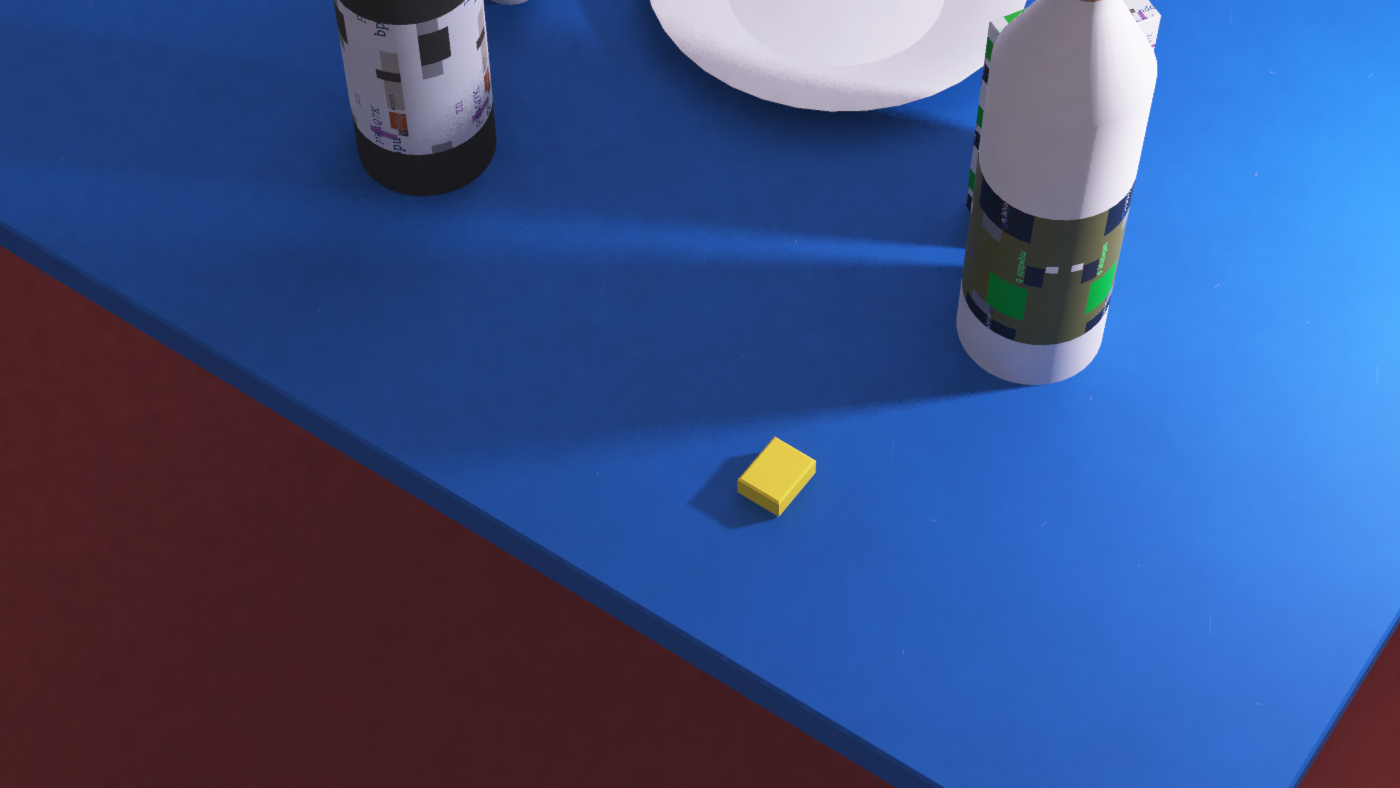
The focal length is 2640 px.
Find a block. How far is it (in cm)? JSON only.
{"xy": [776, 476], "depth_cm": 151.0}
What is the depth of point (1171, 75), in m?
1.707
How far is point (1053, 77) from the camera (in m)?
1.367
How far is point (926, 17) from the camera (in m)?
1.731
